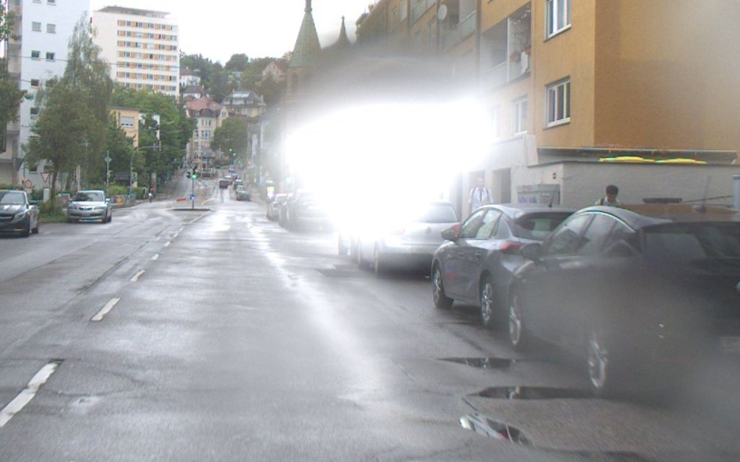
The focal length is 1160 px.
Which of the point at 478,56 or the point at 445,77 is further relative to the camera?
the point at 445,77

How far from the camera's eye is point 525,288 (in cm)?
1206

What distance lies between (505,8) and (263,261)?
81.8 ft

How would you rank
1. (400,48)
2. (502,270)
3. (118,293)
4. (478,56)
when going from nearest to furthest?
(502,270)
(118,293)
(478,56)
(400,48)

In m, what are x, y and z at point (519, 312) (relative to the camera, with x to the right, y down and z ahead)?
(1.53, 0.80, 12.15)

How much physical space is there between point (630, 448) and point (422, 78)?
201 feet

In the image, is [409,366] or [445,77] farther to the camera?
[445,77]

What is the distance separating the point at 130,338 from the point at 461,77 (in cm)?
4352

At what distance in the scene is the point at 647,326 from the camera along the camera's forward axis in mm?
8836

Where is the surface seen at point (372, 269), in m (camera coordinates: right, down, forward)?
(0.04, 0.70, 22.26)

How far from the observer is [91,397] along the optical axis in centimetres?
838

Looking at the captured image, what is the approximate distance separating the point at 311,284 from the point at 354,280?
1.33 meters

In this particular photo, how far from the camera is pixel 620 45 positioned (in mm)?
34189

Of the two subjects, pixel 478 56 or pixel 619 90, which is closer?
pixel 619 90

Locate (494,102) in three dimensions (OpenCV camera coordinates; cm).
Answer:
(504, -501, 4788)

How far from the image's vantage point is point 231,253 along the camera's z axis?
82.7 ft

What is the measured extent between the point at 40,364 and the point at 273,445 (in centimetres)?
343

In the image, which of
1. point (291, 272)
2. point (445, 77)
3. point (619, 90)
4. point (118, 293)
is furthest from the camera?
point (445, 77)

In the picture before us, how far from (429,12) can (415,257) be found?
1645 inches

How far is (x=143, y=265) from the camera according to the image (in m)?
21.0

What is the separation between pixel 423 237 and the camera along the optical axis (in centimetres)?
2151

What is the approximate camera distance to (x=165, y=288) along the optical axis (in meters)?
16.7

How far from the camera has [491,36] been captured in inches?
1952
